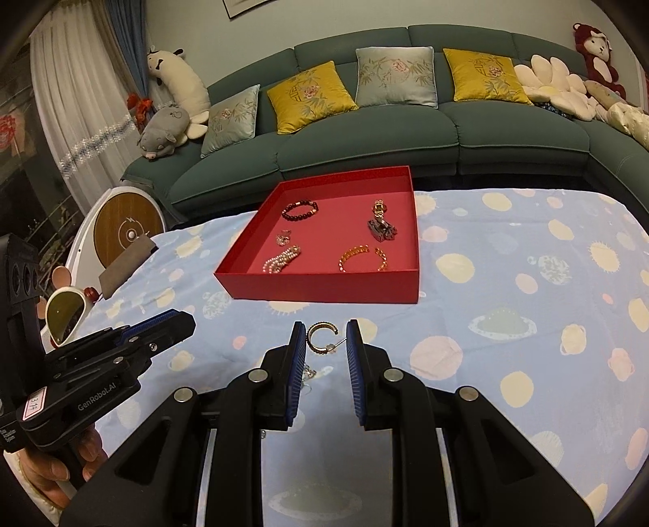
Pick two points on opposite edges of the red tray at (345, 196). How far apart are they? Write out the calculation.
True size ≈ 25.2 cm
Opposite edges: (240, 234), (417, 234)
Apparent size = 417 - 240 = 177 px
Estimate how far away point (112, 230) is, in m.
0.88
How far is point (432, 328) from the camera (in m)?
0.22
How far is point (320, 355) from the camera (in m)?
0.23
